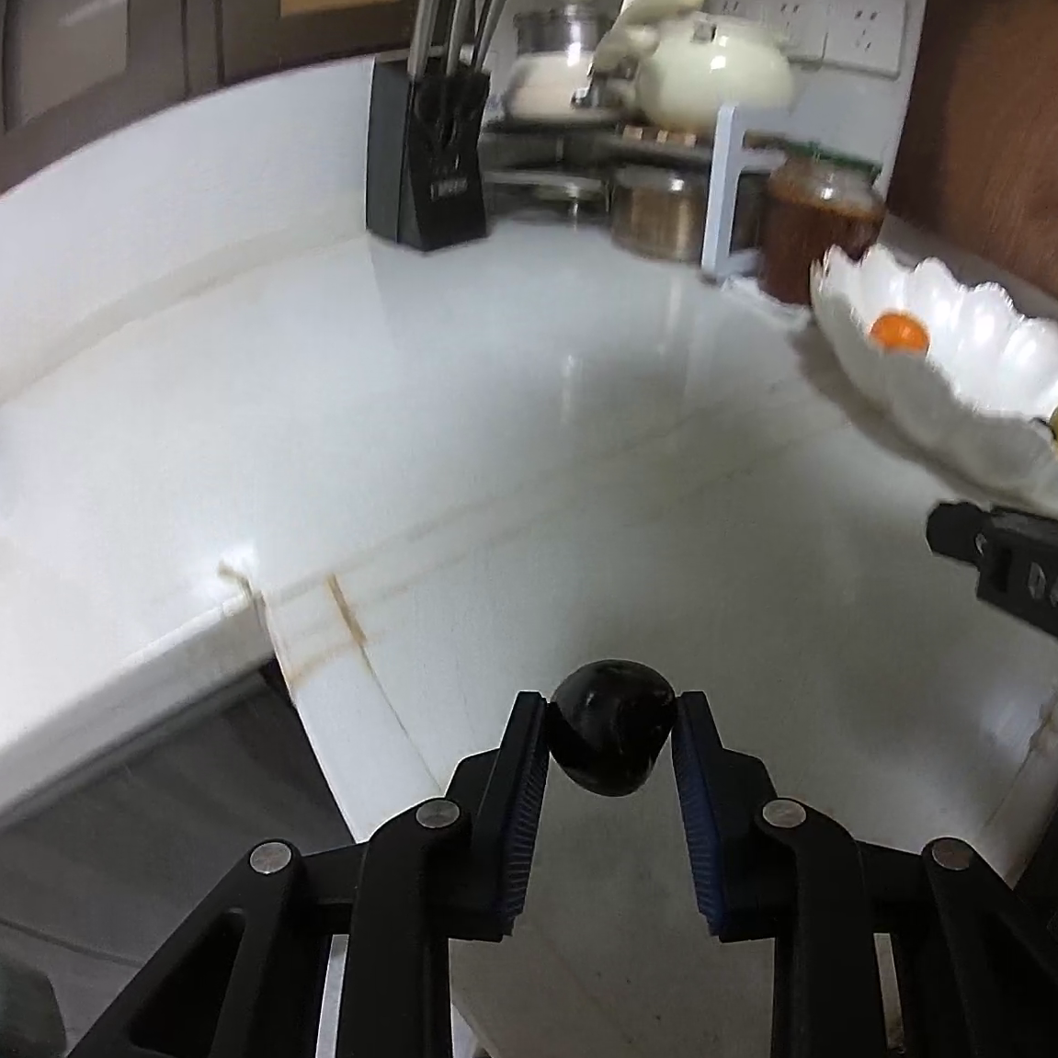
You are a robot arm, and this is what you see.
Is the dark glossy fruit at 608,721 more than 1 cm in width? Answer: Yes
Compare the dark glossy fruit at 608,721 with the jar at 823,199: which one is closer to the camera? Answer: dark glossy fruit
Find the real distance, not the image one, between the bowl at 971,381 and the jar at 823,199. [cm] Just the number. Answer: 18.2
